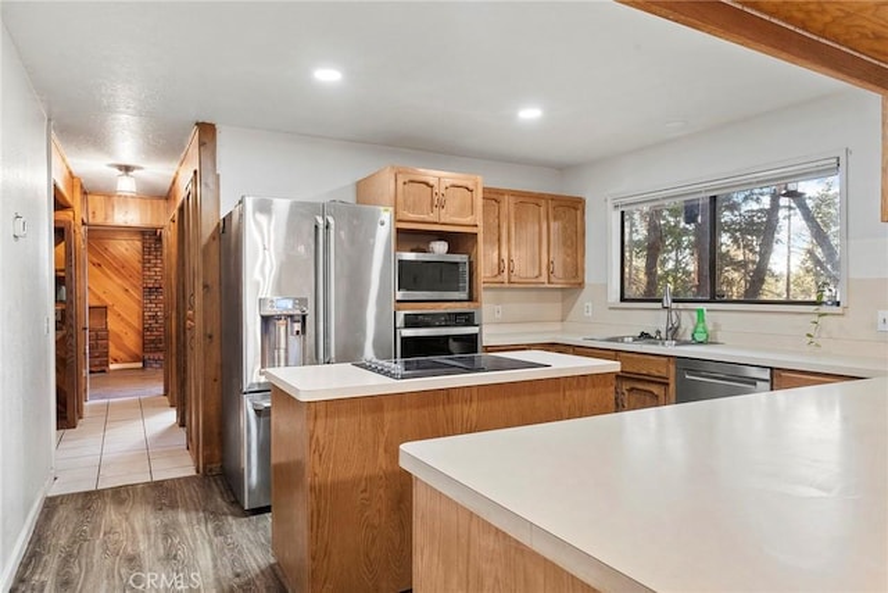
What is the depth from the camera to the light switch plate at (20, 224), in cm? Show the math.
Edge pixels: (19, 213), (18, 239)
True size across the view ≈ 12.1 cm
Apparent size = √((19 - 18)² + (239 - 213)²) = 26 px
Focal length ≈ 570 px
Distance from the camera = focal length · true size / apparent size = 570 · 12.1 / 26 = 265.3 cm
